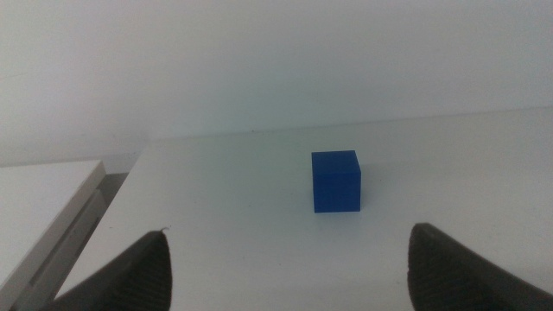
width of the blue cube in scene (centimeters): 5
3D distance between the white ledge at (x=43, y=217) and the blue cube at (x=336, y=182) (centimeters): 35
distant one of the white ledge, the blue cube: white ledge
